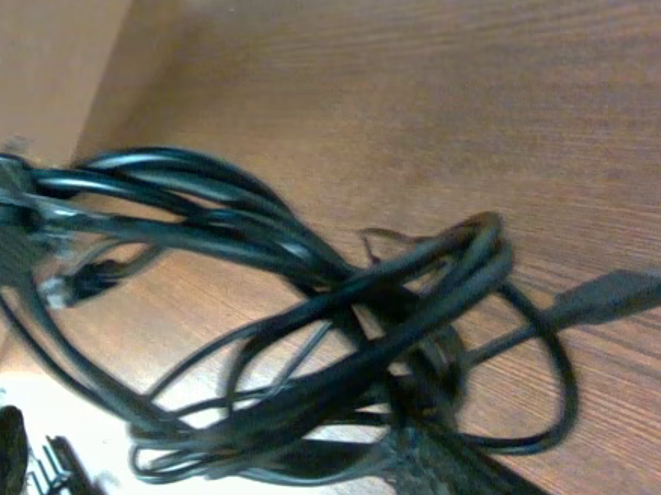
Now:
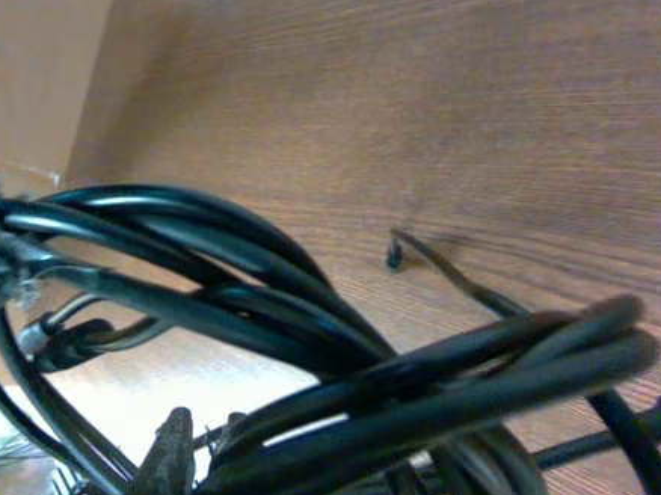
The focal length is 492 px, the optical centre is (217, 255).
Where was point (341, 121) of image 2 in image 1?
[355, 141]
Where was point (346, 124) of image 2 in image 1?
[359, 144]
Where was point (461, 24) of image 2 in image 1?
[478, 60]
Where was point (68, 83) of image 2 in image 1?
[79, 79]
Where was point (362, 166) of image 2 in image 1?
[373, 186]
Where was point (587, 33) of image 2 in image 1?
[597, 81]
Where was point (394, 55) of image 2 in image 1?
[411, 82]
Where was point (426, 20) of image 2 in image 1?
[444, 53]
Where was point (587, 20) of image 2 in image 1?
[598, 68]
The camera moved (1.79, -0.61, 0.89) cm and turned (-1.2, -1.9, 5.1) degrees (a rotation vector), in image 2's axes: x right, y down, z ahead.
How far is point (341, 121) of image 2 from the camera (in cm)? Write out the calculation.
In image 1: (355, 141)
Lens distortion: small
With the camera's turn undone = (355, 141) rotated by (1.2, 1.9, -5.1) degrees = (362, 116)
Parallax in x = 362 - 341 = 21 px
Pixels from centre = 362 - 217 = 145 px
Depth = (focal length × move right - pixels from centre × move ahead) / parallax = (492 × 1.79 - 145 × 0.89) / 21 = (880.68 - 129.05) / 21 = 751.63 / 21 = 35.8 cm
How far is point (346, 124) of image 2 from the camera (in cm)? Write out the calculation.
In image 1: (359, 144)
Lens distortion: small
With the camera's turn undone = (359, 144) rotated by (1.2, 1.9, -5.1) degrees = (367, 119)
Parallax in x = 367 - 346 = 21 px
Pixels from centre = 367 - 217 = 150 px
Depth = (focal length × move right - pixels from centre × move ahead) / parallax = (492 × 1.79 - 150 × 0.89) / 21 = (880.68 - 133.5) / 21 = 747.18 / 21 = 35.6 cm
